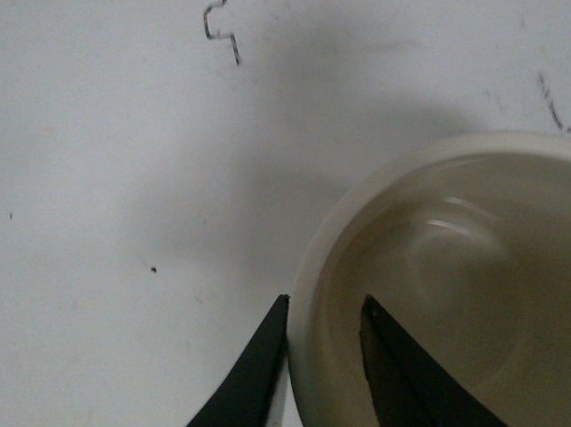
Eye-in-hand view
> Measure pixel (69, 161) to the mug near (433, 270), straight line.
7.5 inches.
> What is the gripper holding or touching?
The rim of a cream, cup-like container
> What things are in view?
Cream cup-like container, dark gripper fingers, marked pale surface
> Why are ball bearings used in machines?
They reduce friction between moving parts so they turn smoothly.
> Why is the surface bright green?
It isn't green; it's whitish with dark marks.
